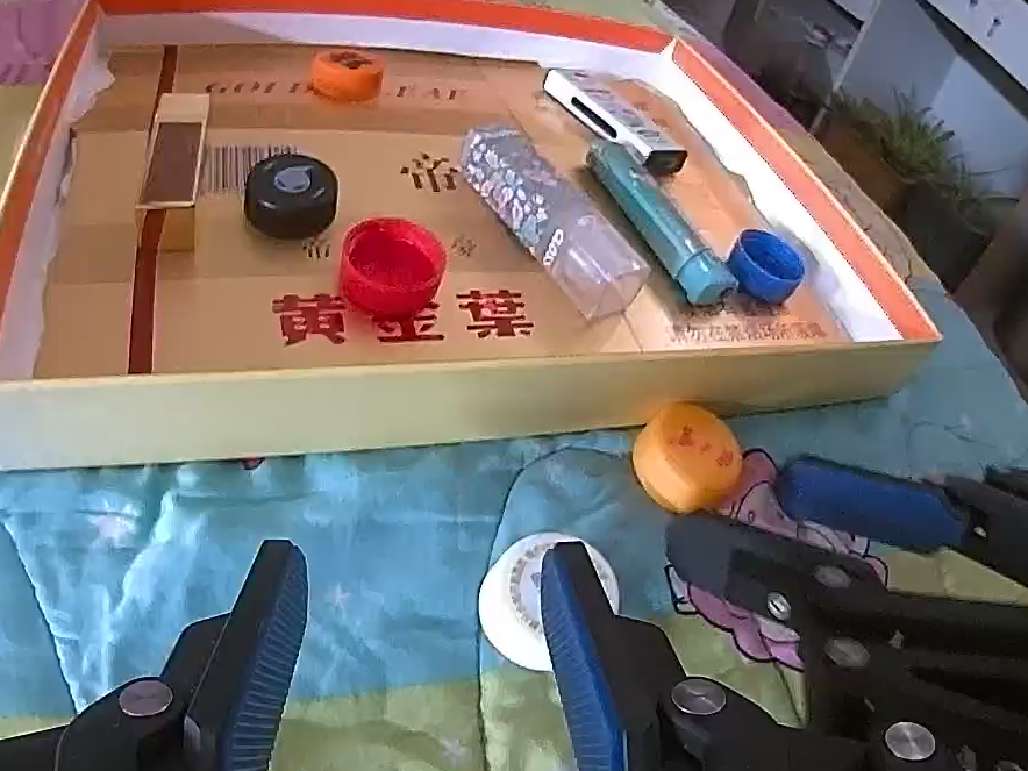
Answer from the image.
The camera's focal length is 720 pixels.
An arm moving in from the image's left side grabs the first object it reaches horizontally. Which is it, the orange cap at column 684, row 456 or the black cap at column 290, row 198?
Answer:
the black cap
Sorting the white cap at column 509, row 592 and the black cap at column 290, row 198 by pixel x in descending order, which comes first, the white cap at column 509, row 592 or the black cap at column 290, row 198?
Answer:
the white cap
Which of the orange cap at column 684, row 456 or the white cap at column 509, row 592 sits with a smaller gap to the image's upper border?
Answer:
the orange cap
